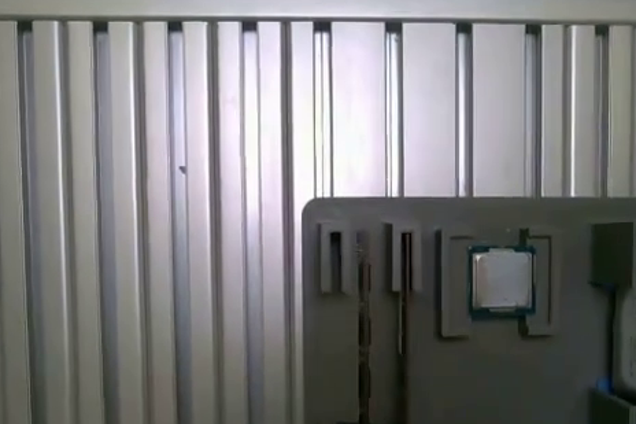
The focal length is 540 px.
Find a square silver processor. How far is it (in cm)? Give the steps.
Location: (502, 269)
Opposite edges: (502, 249), (502, 310)
Apparent span = 310 - 249 = 61 px
True span ≈ 3.2 cm
Distance from the camera = focal length · true span / apparent span = 540 · 3.2 / 61 = 28.3 cm
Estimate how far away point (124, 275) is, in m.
0.294
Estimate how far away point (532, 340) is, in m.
0.297
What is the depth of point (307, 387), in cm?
29.0
